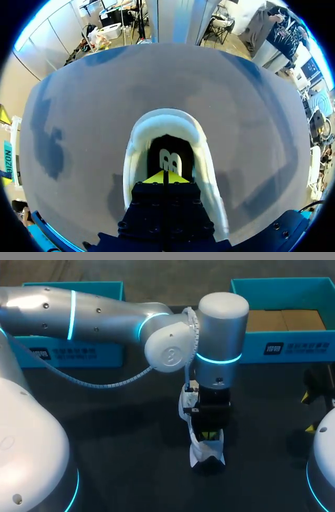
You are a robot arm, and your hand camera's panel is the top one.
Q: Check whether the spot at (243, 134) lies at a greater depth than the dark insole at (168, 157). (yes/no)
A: Yes
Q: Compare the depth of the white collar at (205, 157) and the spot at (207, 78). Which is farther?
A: It's the spot at (207, 78).
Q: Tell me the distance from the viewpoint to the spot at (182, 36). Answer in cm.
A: Looks like 42.8 cm.
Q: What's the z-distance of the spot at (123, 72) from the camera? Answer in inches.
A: The camera is 8.4 in from the spot at (123, 72).
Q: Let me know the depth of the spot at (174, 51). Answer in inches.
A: Its depth is about 9.2 in.
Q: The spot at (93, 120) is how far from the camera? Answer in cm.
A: Somewhere near 18.5 cm.
